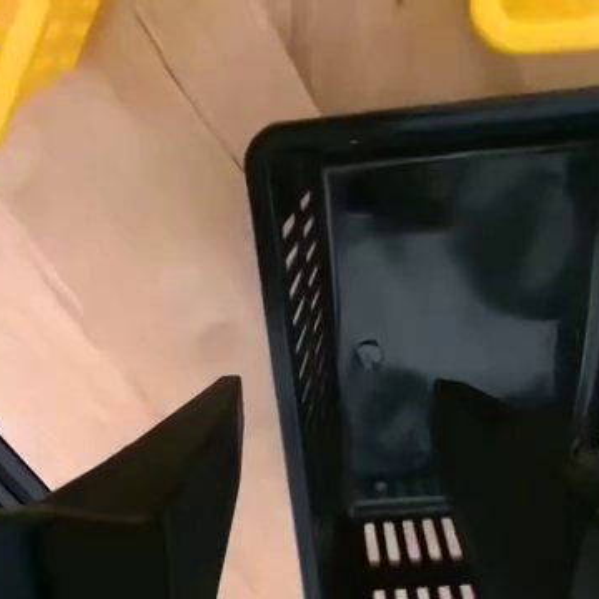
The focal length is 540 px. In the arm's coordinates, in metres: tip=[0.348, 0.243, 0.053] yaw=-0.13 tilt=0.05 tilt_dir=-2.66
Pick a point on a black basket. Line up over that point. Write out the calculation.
Black basket: at (549, 248)
Where the gripper would land: (336, 285)
Offset right in the picture ≈ 0.066 m
Offset up in the picture ≈ 0.011 m
Picture right, in the arm's axes = (cos(yaw), sin(yaw)) = (cos(-0.13), sin(-0.13)) = (0.992, -0.130)
Picture up, in the arm's axes = (-sin(yaw), cos(yaw)) = (0.130, 0.992)
Move = offset right × picture right + offset up × picture up = 0.066 × (0.992, -0.130) + 0.011 × (0.130, 0.992) = (0.067, 0.002) m
Target = tip + move = (0.348, 0.243) + (0.067, 0.002) = (0.415, 0.245) m
Distance to move = √(0.067² + 0.002²) = 0.067 m
Lined up already (within 0.02 m)? 0.067 ≥ 0.02, so no
